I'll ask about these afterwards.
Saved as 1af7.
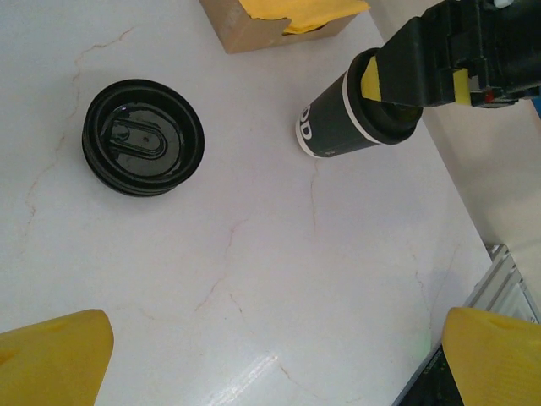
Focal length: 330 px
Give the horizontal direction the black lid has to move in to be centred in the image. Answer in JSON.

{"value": "right"}

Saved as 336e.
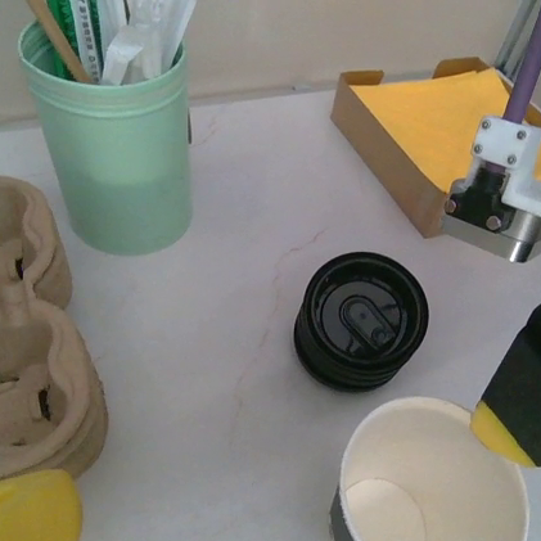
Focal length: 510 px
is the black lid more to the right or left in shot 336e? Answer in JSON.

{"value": "right"}

